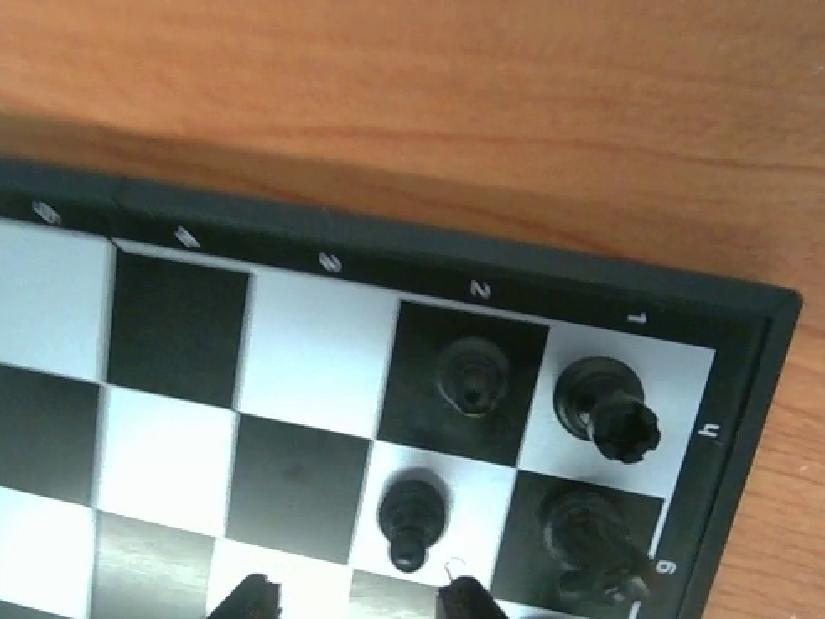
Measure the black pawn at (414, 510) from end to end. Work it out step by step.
Physical size ≈ 1.8 cm
Edge pixels: (391, 559), (428, 484)
Size in the image = √((428 - 391)² + (559 - 484)²) = 84 px
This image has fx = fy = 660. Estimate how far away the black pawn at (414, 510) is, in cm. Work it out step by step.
Depth = focal length × physical size / size in the image = 660 × 1.8 / 84 = 14.1 cm
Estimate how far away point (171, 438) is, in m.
0.152
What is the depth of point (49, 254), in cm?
14.7
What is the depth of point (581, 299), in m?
0.132
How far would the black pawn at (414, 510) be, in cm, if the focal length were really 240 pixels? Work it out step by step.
Depth = focal length × physical size / size in the image = 240 × 1.8 / 84 = 5.1 cm
